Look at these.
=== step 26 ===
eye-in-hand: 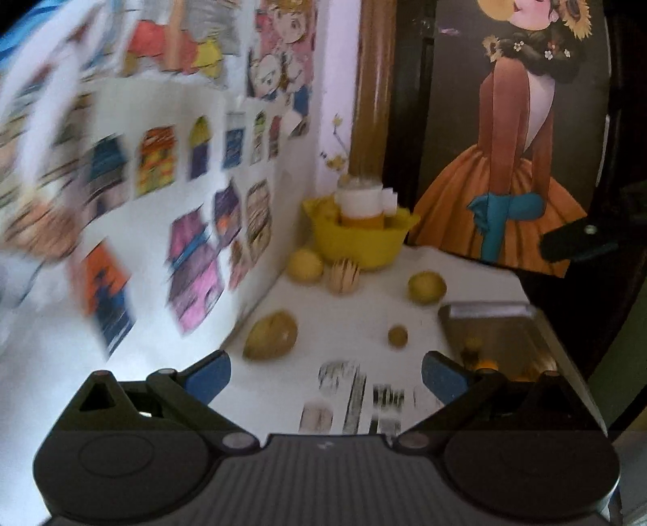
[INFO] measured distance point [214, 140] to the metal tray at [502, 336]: 46.7 centimeters
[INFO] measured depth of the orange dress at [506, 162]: 70.2 centimeters
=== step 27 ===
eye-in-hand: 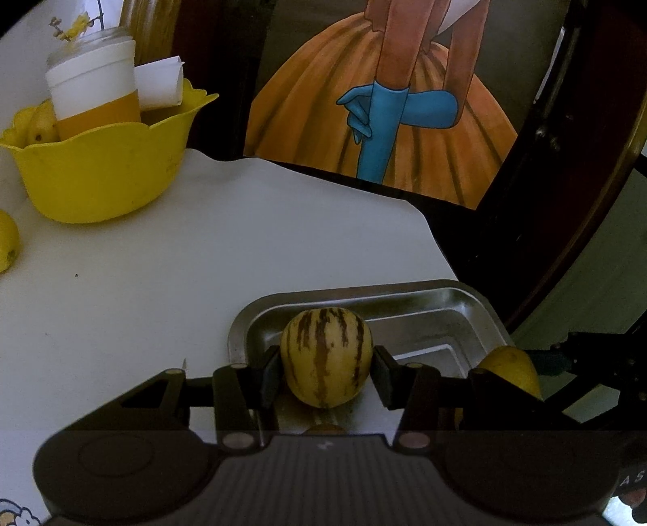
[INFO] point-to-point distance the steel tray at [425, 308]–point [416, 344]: 3.5 centimeters
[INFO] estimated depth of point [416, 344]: 20.5 centimeters
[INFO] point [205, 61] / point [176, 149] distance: 32.3 centimeters
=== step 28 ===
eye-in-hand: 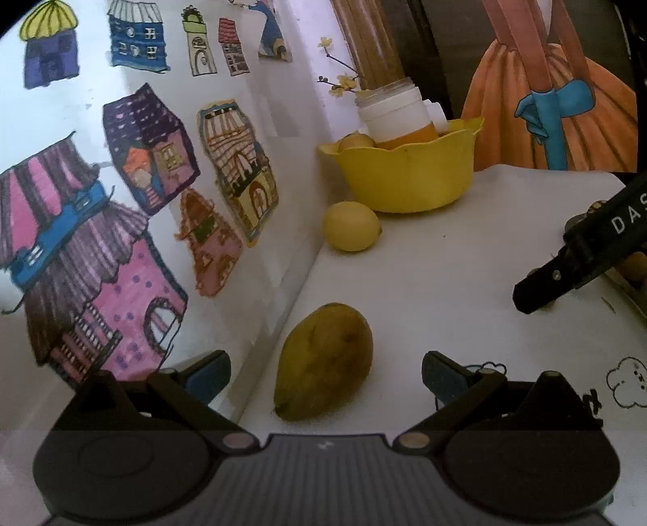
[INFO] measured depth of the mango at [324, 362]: 15.0 centimeters
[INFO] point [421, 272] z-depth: 26.0 centimeters
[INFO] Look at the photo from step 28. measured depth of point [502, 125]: 55.1 centimeters
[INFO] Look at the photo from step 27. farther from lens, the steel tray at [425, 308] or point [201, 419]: the steel tray at [425, 308]
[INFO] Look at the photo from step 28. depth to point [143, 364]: 11.2 centimeters
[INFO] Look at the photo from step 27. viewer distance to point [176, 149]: 21.7 centimeters
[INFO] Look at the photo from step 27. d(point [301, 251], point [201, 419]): 16.2 centimeters
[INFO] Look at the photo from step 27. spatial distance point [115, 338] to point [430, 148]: 65.2 centimeters
